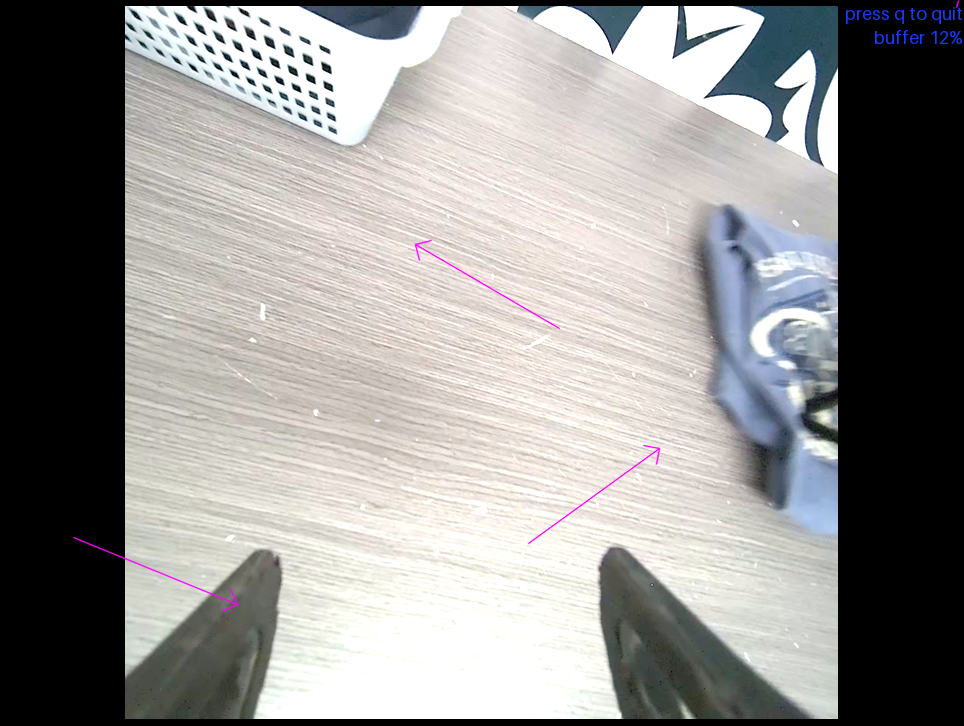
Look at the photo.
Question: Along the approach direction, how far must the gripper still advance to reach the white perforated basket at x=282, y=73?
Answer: 23.1 centimetres

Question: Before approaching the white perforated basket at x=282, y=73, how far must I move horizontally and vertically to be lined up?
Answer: left by 8.9 centimetres, then up by 12.0 centimetres

